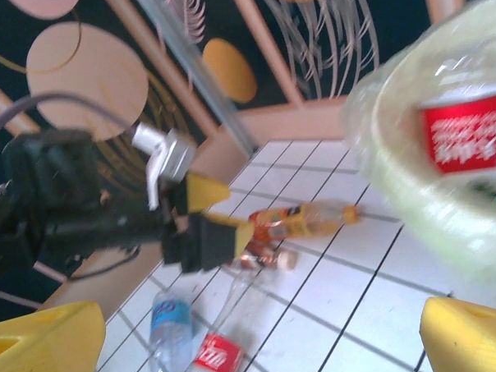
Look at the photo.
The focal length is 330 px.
Suppose someone mistakenly exchanged the positions of the red label located at [472, 136] and the Coca-Cola bottle located at [213, 358]. Would the Coca-Cola bottle located at [213, 358] end up on the right or left of the red label located at [472, 136] from this camera's view?
A. left
B. right
Answer:
B
Suppose the Coca-Cola bottle located at [213, 358] and the red label located at [472, 136] were shifted, keeping their distances from the camera, so it looked straight through both. Which would be in front, the red label located at [472, 136] or the Coca-Cola bottle located at [213, 358]?
A. the red label
B. the Coca-Cola bottle
Answer:
A
To blur out the part of the cream bin located at [402, 186] for privacy, which half of the image should I blur, left or right?
A. left
B. right
Answer:
B
Does a band rising from the image's bottom edge touch the red label located at [472, 136] before it touches the Coca-Cola bottle located at [213, 358]?
A. no
B. yes
Answer:
A
